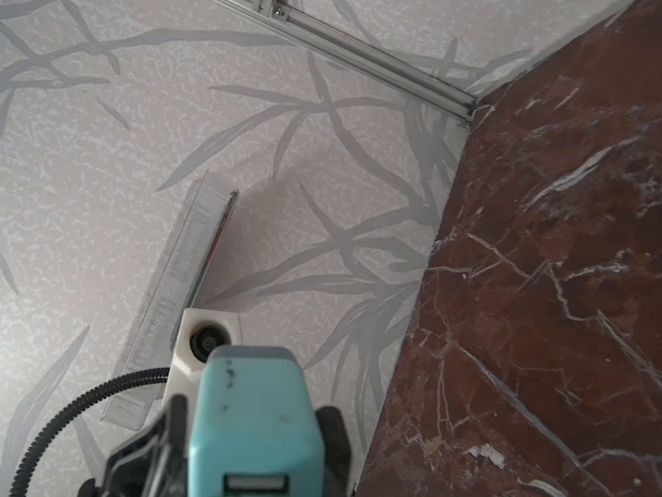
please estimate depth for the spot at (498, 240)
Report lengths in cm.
54.7

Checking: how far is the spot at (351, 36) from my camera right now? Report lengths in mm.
715

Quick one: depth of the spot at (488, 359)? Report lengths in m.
0.484

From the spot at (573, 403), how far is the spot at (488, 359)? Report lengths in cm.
10.7

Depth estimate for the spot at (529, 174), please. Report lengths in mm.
544

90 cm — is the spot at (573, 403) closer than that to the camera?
Yes

